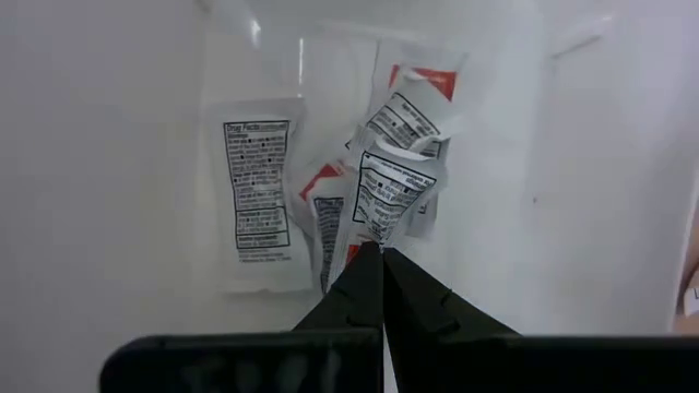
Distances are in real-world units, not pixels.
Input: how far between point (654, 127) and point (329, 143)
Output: 12.6 centimeters
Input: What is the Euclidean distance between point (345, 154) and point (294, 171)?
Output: 1.7 centimeters
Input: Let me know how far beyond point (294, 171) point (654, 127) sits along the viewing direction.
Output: 2.2 centimeters
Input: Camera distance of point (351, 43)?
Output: 11.5 centimeters
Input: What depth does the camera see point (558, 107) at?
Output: 13.1 centimeters
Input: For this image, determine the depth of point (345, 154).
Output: 11.2 centimeters
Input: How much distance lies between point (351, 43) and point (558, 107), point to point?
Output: 8.1 centimeters
